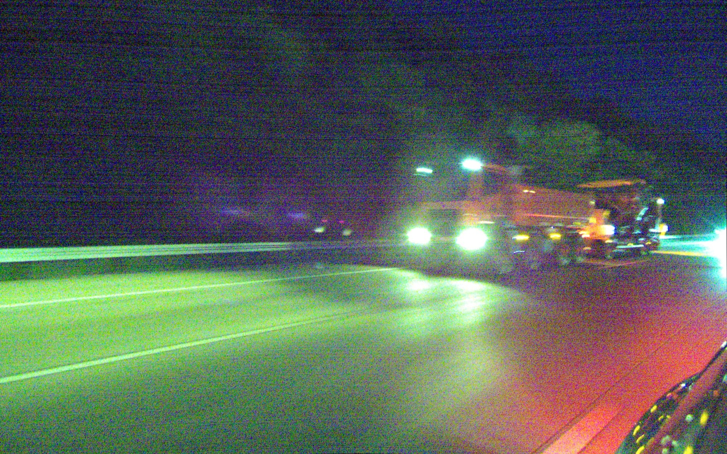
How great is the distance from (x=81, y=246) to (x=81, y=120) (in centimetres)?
653

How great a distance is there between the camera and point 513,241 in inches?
461

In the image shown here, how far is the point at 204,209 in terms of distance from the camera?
15.2 m

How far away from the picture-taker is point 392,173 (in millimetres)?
25445

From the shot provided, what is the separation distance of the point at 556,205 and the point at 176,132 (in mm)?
16456

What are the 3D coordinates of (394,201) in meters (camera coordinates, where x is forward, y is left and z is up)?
(24.63, -2.37, 1.36)

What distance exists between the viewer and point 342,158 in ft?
79.4

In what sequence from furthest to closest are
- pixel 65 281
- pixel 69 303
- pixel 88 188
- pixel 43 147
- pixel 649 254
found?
pixel 649 254 → pixel 43 147 → pixel 88 188 → pixel 65 281 → pixel 69 303

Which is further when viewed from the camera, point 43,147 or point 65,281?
point 43,147

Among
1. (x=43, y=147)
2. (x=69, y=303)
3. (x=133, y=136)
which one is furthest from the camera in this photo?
(x=133, y=136)

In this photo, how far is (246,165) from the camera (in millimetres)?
19185

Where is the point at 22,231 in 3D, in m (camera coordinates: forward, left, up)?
(11.40, 10.19, -0.25)

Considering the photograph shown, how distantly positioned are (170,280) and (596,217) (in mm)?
15995

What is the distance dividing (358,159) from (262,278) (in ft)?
51.0

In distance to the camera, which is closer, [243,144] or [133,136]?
[133,136]

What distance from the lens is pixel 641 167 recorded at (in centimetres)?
7045

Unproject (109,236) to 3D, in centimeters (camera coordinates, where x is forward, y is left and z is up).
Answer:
(1276, 845, -45)

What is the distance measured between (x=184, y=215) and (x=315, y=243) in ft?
17.8

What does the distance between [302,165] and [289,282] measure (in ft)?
42.7

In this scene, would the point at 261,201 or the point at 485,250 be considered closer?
the point at 485,250

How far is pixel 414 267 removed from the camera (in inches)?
488

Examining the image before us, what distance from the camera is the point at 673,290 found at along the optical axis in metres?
8.63

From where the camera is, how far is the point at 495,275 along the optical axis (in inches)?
415
